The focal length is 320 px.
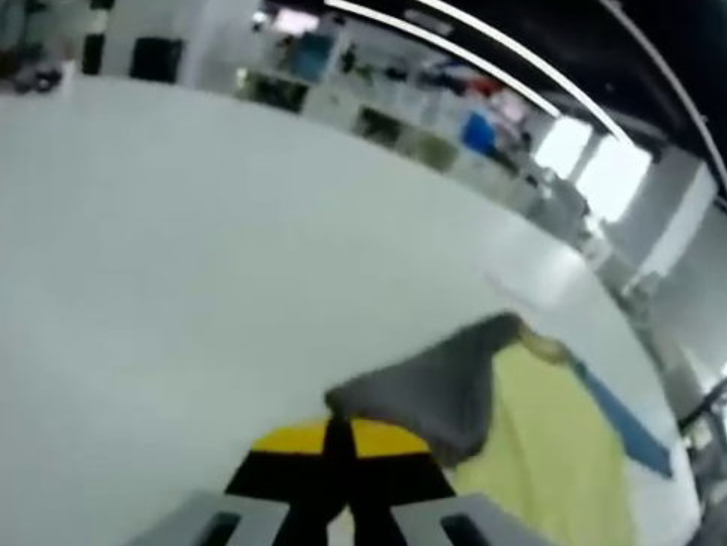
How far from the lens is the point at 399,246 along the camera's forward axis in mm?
504

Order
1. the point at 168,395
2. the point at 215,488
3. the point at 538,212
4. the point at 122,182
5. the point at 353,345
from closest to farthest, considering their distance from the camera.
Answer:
the point at 215,488
the point at 168,395
the point at 353,345
the point at 122,182
the point at 538,212

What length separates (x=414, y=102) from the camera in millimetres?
2114

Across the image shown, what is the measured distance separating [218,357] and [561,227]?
254.0 cm

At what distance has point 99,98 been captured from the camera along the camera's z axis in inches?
23.00

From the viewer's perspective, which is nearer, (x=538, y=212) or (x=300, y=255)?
(x=300, y=255)

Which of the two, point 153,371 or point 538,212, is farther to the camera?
point 538,212

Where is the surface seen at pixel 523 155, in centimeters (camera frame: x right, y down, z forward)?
(173.8, -126.3, 295.8)

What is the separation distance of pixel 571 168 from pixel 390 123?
4590 millimetres

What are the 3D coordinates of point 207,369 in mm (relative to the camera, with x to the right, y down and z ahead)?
(-123, 77, 224)

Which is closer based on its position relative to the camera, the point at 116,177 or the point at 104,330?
the point at 104,330

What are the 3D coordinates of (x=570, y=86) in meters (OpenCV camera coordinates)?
(3.757, -3.323, 4.060)

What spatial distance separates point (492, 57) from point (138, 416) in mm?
7952

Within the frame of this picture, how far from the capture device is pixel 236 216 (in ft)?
1.29

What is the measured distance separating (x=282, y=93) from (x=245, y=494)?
4379 mm

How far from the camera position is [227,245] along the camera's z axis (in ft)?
1.13

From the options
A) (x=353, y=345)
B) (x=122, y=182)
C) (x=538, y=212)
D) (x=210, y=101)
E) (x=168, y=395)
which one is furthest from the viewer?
(x=538, y=212)

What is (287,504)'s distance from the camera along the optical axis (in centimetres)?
6.0

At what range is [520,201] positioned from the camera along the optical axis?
2.36m

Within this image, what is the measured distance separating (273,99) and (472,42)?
15.521 ft

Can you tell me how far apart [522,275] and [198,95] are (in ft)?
3.49

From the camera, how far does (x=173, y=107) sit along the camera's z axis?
65.9cm

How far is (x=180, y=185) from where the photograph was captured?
1.312 ft
